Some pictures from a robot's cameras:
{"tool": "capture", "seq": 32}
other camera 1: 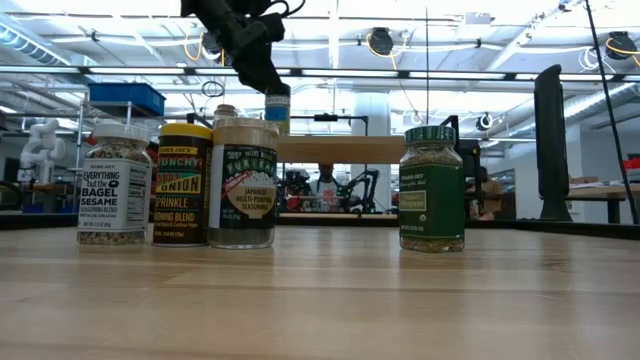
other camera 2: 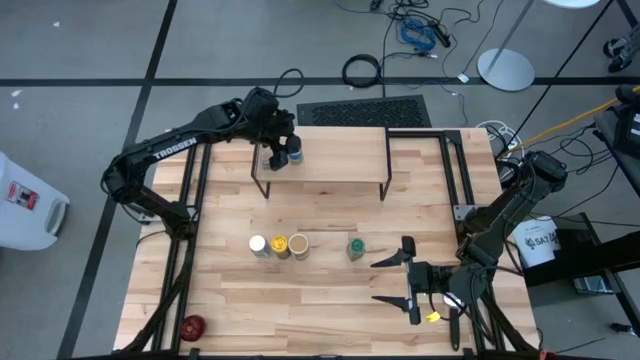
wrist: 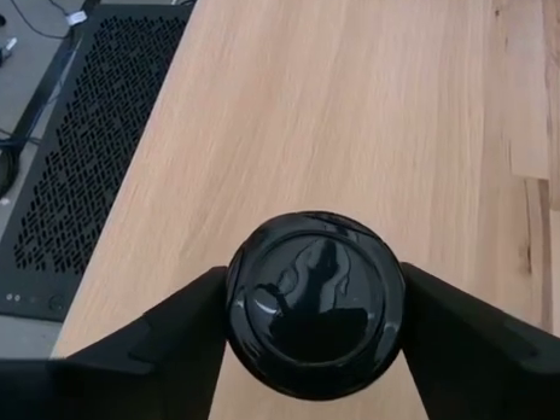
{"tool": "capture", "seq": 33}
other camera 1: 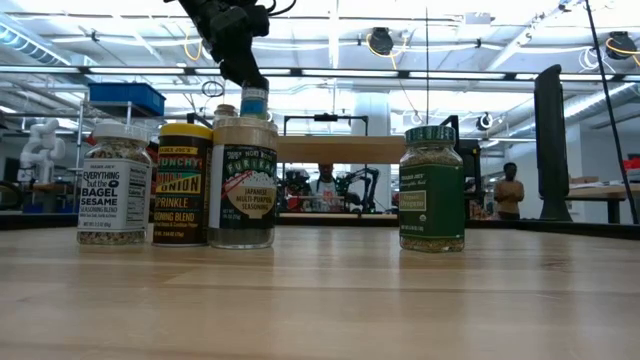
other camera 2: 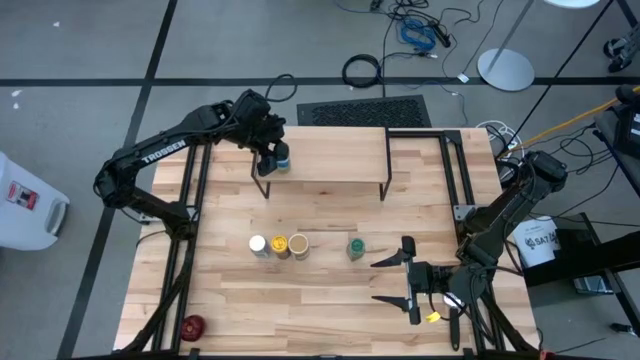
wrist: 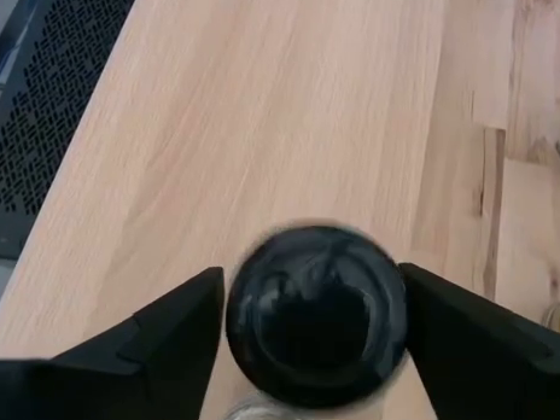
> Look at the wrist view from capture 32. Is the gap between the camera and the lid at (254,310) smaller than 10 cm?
Yes.
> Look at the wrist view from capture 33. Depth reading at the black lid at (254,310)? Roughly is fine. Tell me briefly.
Somewhere near 9 cm.
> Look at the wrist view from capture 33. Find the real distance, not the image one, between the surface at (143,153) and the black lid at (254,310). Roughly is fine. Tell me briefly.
My estimate is 16 cm.
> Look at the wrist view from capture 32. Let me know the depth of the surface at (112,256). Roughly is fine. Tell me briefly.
Around 21 cm.
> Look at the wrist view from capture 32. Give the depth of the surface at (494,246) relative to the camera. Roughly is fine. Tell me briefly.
Its depth is about 34 cm.
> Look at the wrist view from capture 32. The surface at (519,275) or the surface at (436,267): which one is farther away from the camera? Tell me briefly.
The surface at (519,275) is the more distant one.
